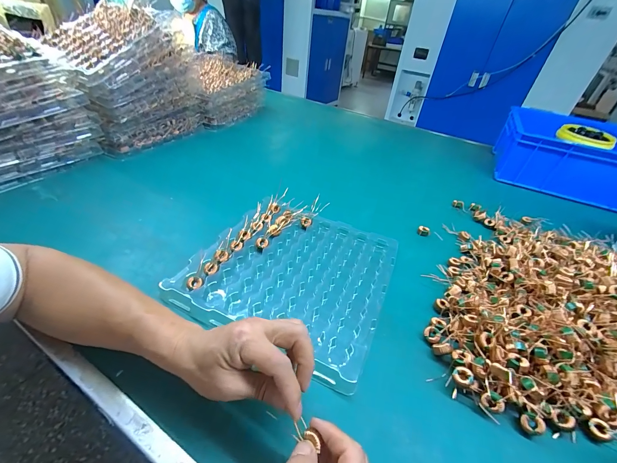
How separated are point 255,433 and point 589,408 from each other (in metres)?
0.366

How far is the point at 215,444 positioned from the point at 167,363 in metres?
0.090

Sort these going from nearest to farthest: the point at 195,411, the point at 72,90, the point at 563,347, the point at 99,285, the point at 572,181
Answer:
the point at 195,411, the point at 99,285, the point at 563,347, the point at 72,90, the point at 572,181

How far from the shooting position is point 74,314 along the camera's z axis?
29.4 centimetres

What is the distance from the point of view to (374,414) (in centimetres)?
29.8

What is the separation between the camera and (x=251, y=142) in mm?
918

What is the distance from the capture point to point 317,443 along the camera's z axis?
221 mm

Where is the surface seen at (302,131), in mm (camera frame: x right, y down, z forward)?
(-30, -459, 1257)

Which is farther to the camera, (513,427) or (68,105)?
(68,105)

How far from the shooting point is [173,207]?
0.563 metres

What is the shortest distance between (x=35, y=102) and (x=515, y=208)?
126.8 centimetres

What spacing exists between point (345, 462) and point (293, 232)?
36.8 centimetres

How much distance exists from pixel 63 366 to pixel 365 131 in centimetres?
113.2

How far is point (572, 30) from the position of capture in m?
1.662

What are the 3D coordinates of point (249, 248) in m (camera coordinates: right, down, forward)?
(-0.101, 0.029, 0.466)

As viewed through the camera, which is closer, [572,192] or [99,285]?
[99,285]

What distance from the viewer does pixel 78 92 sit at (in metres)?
0.595

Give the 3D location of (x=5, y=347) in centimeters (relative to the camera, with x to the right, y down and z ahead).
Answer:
(-101.4, 38.9, 91.4)

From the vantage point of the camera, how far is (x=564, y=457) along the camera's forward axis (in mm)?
285

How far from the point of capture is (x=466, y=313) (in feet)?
1.248

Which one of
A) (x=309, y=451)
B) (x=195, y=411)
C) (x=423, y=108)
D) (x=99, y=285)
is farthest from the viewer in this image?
(x=423, y=108)

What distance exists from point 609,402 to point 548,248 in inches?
10.28

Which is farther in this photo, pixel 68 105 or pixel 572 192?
pixel 572 192
